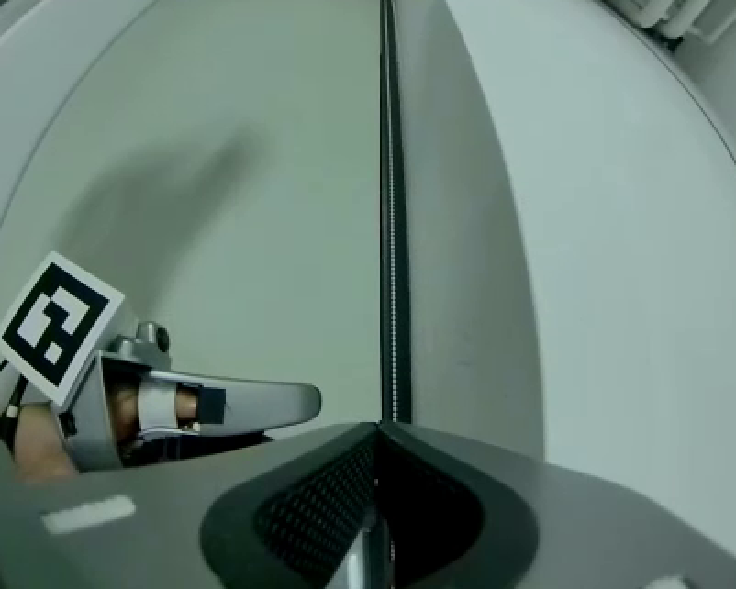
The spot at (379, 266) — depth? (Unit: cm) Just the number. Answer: 35.1
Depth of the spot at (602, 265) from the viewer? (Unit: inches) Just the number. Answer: 5.0
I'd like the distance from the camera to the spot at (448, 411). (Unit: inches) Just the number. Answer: 8.6
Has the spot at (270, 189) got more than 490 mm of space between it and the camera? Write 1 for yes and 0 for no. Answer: 0
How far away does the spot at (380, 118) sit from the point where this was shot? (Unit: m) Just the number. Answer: 0.416
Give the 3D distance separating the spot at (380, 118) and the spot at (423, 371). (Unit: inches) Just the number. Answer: 15.7
